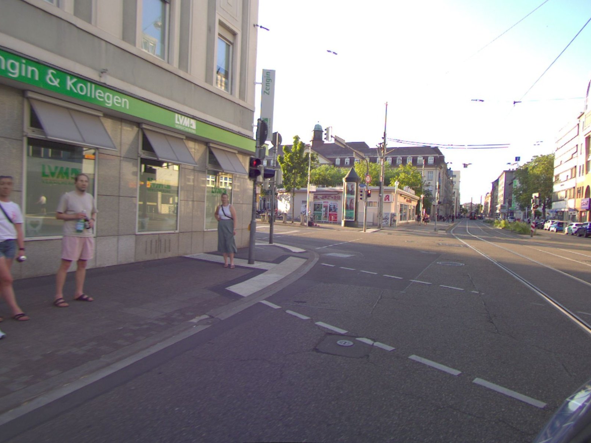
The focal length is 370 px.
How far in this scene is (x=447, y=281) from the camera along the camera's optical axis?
8120mm

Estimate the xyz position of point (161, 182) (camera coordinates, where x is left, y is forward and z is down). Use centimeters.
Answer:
(347, 938, -98)

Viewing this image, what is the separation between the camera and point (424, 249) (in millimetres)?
15015

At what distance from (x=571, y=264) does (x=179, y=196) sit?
12.0 meters

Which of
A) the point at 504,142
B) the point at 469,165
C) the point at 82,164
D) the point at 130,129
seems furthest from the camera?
the point at 469,165

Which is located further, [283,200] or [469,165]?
[283,200]

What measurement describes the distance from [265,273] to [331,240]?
1013cm

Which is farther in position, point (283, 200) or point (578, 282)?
point (283, 200)

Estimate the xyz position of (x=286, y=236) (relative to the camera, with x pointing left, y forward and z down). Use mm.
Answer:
(509, 19324, 772)

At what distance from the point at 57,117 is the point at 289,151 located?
29628 mm

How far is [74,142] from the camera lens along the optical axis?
7.09 metres

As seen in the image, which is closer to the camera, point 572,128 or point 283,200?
point 283,200

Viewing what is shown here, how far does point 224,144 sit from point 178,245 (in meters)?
3.48

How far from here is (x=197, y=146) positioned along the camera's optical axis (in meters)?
10.5

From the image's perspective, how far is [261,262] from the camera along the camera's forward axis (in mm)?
9648

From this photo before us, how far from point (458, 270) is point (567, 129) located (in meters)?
77.4

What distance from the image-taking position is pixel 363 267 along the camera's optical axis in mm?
9720

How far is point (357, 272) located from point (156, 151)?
555 cm

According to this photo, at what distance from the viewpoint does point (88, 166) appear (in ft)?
25.2

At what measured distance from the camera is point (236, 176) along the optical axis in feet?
40.8

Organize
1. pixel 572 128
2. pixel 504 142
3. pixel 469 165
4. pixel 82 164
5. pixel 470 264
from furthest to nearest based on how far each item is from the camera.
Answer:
pixel 572 128, pixel 469 165, pixel 504 142, pixel 470 264, pixel 82 164

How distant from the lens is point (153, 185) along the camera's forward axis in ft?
29.8

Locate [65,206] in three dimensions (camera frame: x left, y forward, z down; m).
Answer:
(3.31, 5.16, -0.20)
